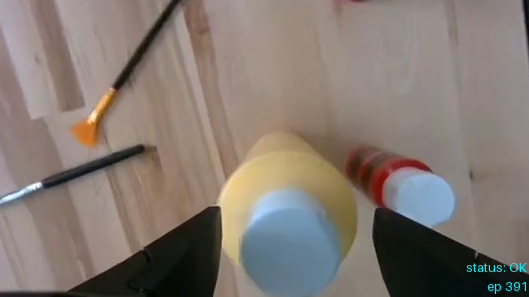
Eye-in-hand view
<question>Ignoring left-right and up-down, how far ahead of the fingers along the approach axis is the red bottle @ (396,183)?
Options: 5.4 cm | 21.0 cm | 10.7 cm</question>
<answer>5.4 cm</answer>
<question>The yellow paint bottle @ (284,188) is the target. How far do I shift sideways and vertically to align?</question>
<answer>Left 0.4 cm, then up 1.2 cm</answer>
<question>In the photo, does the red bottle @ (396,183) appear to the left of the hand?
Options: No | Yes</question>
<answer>No</answer>
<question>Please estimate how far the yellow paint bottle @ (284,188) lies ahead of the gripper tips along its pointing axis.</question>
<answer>0.6 cm</answer>
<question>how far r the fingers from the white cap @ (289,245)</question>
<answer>1.6 cm</answer>
